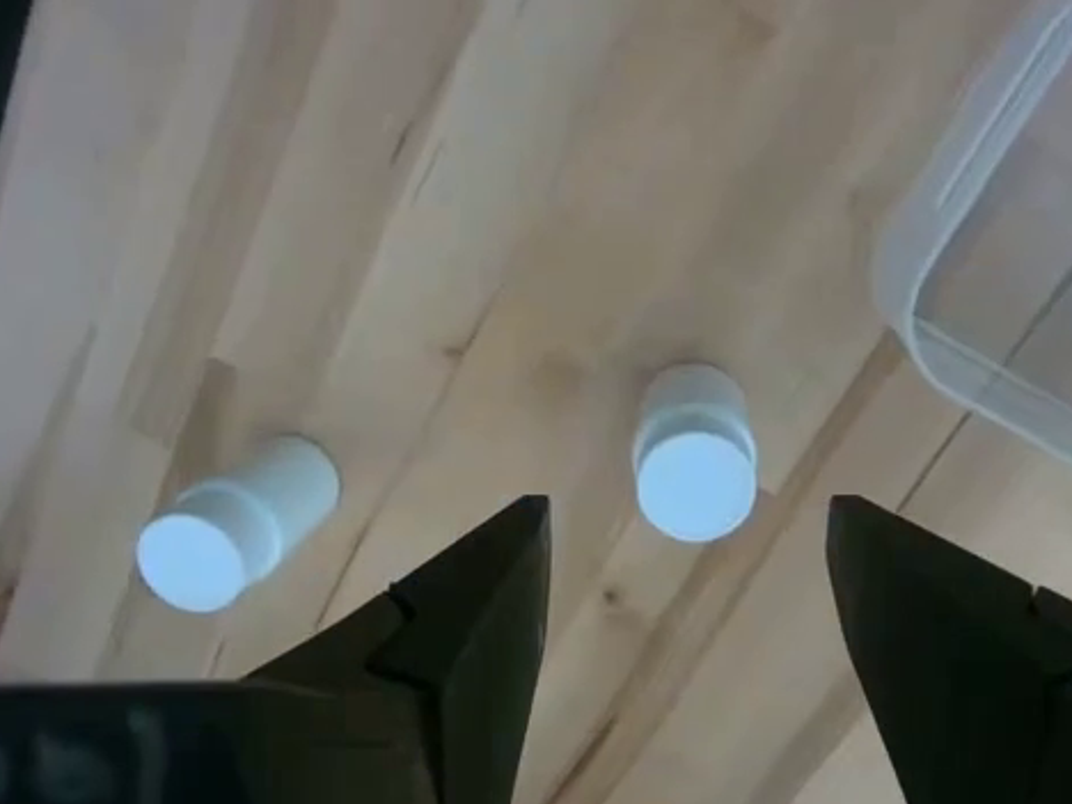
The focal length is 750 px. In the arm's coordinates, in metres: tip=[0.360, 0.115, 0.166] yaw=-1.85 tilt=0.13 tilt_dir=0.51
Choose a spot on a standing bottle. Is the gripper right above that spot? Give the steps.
Standing bottle: at (697, 454)
Spot straight below the gripper: (705, 335)
Offset right in the image ≈ -0.002 m
Offset up in the image ≈ -0.023 m
Image right, in the arm's axes = (cos(yaw), sin(yaw)) = (cos(-1.85), sin(-1.85)) = (-0.276, -0.961)
Image up, in the arm's axes = (-sin(yaw), cos(yaw)) = (0.961, -0.276)
Move = offset right · image right + offset up · image up = -0.002 · (-0.276, -0.961) + (-0.023) · (0.961, -0.276) = (-0.022, 0.008) m
Target = tip + move = (0.360, 0.115) + (-0.022, 0.008) = (0.338, 0.123) m
Distance to move = √((-0.022)² + 0.008²) = 0.023 m
Lined up (within 0.02 m)? 0.023 ≥ 0.02, so no
